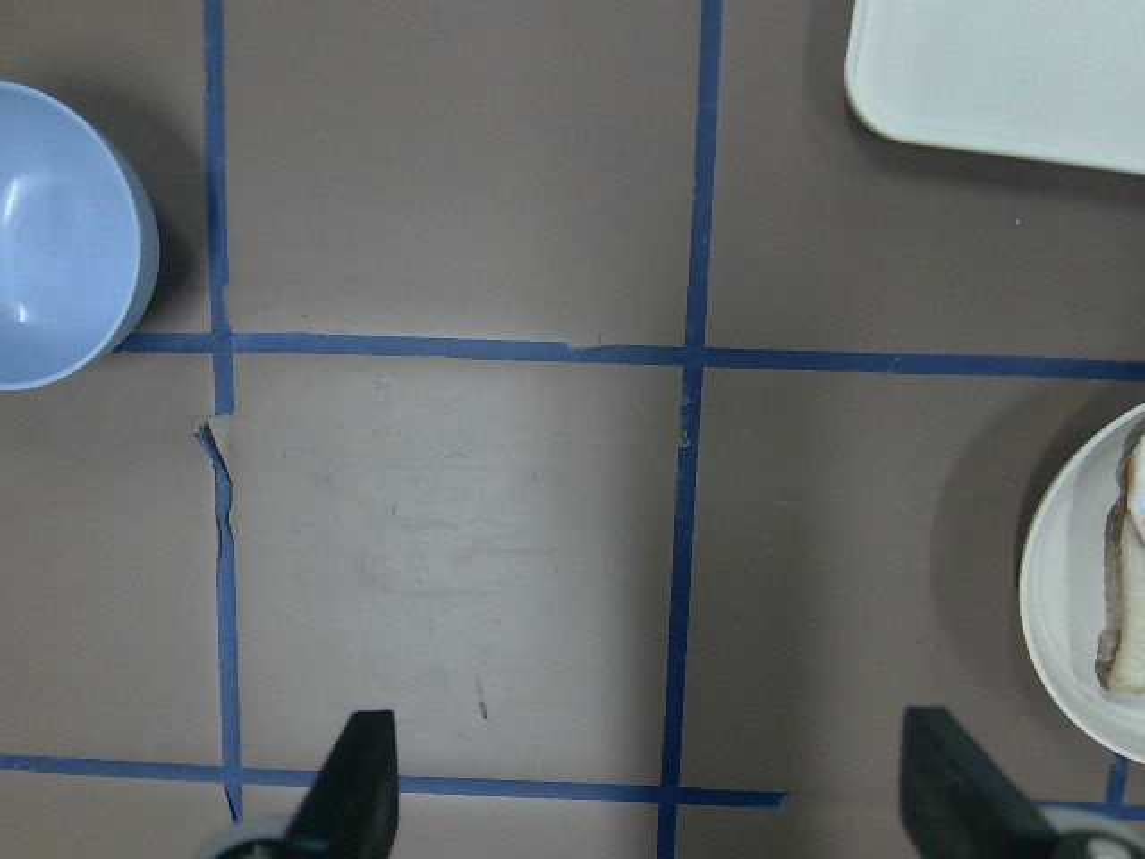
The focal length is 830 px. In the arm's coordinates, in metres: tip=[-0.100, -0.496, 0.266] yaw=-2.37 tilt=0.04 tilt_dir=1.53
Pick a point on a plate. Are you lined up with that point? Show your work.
Plate: pixel (1063, 559)
Where the gripper would land: (617, 472)
Offset right in the picture ≈ 0.228 m
Offset up in the picture ≈ -0.046 m
Picture right, in the arm's axes = (cos(yaw), sin(yaw)) = (cos(-2.37), sin(-2.37)) = (-0.717, -0.697)
Picture up, in the arm's axes = (-sin(yaw), cos(yaw)) = (0.697, -0.717)
Move = offset right * picture right + offset up * picture up = 0.228 * (-0.717, -0.697) + (-0.046) * (0.697, -0.717) = (-0.196, -0.126) m
Goal = tip + move = (-0.100, -0.496) + (-0.196, -0.126) = (-0.296, -0.622) m
Distance to move = sqrt((-0.196)^2 + (-0.126)^2) = 0.233 m
Lined up (within 0.02 m)? 0.233 >= 0.02, so no
